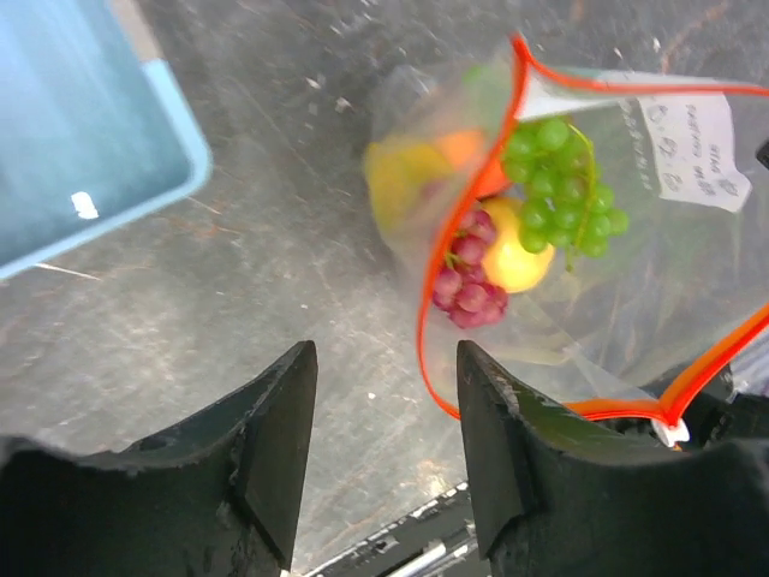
<question>What's nearer the fingertips, the light blue basket at (x=102, y=143) or the yellow fruit at (x=513, y=269)? Reply in plain English.</question>
<answer>The yellow fruit is nearest.</answer>
